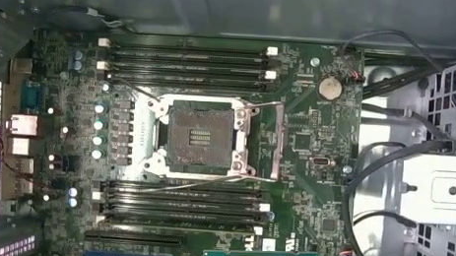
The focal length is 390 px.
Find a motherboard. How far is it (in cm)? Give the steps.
Pixel: (173, 149)
Edge pixels: (17, 195), (339, 208)
Size in pixels = √((339 - 17)² + (208 - 195)²) = 322 px
Real size ≈ 29.5 cm
Depth = focal length × real size / size in pixels = 390 × 29.5 / 322 = 35.7 cm
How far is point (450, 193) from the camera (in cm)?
27.1
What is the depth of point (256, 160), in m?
0.36
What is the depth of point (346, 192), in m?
0.34
